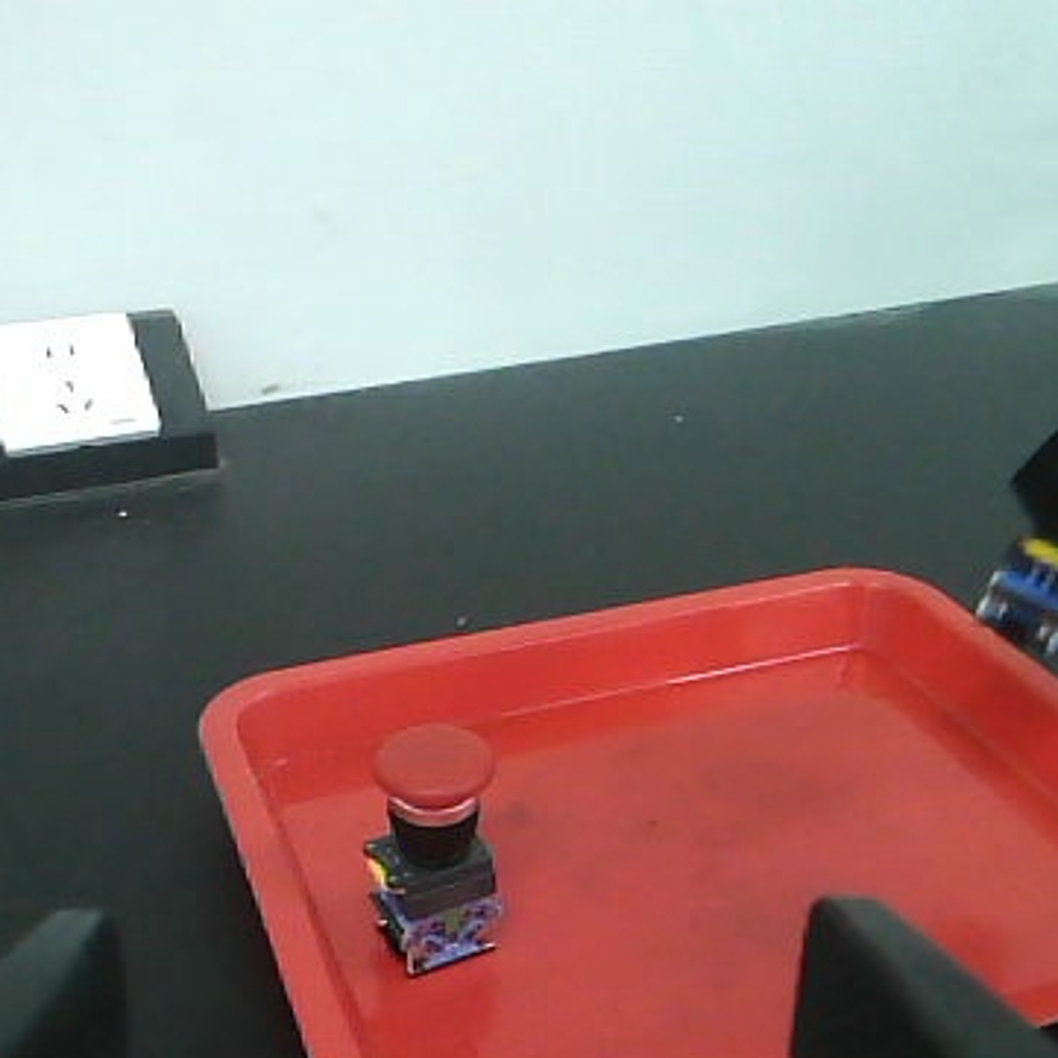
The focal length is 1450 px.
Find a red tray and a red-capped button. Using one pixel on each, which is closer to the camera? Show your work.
Red tray: at (740, 754), depth ≈ 59.2 cm
Red-capped button: at (432, 769), depth ≈ 45.1 cm
Depths: 45.1 < 59.2
Answer: red-capped button
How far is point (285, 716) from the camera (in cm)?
57.8
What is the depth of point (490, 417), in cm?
91.0
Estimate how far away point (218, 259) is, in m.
0.881
